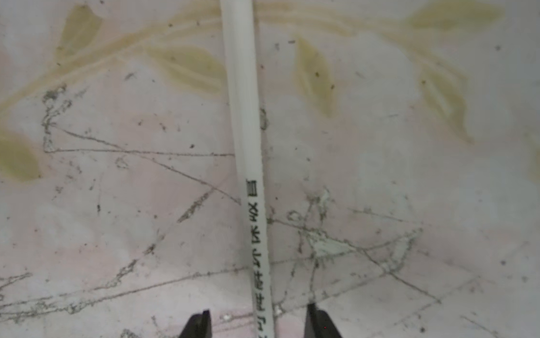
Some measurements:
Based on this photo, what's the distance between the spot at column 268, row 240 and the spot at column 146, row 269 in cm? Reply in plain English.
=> Somewhere around 4.8 cm.
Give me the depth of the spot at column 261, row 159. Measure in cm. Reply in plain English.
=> Roughly 11.6 cm.
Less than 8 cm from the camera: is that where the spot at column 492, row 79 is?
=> no
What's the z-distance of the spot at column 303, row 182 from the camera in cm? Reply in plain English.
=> Roughly 11.7 cm from the viewpoint.
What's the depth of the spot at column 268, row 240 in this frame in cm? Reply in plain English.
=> It's roughly 12.1 cm from the lens.
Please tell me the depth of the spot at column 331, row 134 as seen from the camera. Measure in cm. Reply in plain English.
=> Close to 11.4 cm.
